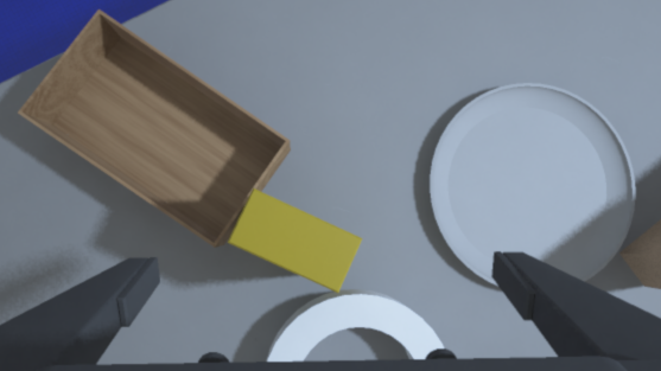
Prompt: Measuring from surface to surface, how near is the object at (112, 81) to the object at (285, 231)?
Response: 5mm

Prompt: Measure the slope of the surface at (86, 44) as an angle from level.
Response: 90 deg

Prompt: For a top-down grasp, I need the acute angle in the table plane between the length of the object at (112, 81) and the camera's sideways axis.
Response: 34 deg

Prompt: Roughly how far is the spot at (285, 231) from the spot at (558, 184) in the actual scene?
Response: 205mm

